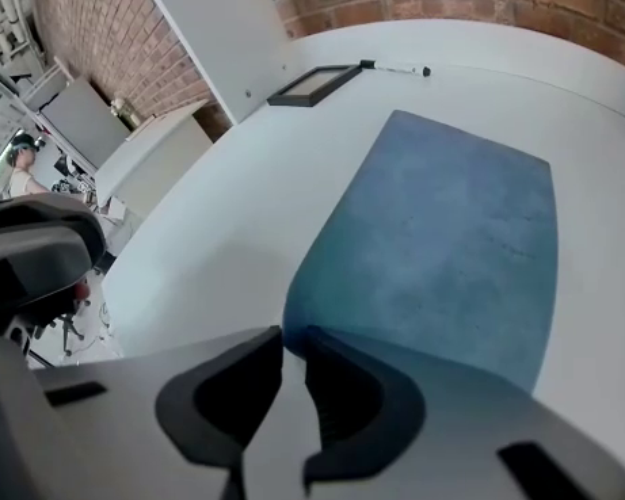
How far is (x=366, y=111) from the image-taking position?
23.0 cm

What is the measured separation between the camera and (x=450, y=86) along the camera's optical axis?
213 mm

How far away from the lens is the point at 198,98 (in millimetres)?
729

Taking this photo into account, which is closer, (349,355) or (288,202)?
(349,355)

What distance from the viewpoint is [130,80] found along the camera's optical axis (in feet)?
2.49

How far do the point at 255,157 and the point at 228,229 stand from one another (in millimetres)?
117

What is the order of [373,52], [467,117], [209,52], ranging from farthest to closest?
[373,52] → [209,52] → [467,117]

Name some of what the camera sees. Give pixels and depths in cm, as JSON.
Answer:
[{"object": "notebook", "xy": [439, 240], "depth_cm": 13.0}]

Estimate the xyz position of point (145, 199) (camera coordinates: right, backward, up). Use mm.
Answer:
(-689, -672, 195)

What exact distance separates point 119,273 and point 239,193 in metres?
0.23

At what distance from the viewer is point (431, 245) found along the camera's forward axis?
0.13 metres

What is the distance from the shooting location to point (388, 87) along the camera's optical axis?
0.25 metres

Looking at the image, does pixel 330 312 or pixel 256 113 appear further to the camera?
pixel 256 113

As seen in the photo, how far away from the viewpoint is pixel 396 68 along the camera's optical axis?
0.27 meters

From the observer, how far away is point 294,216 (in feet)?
0.59

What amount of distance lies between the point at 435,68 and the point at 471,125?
7.64 inches

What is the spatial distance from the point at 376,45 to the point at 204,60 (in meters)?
0.32

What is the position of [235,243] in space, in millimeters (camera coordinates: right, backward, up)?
(-74, -188, 6)
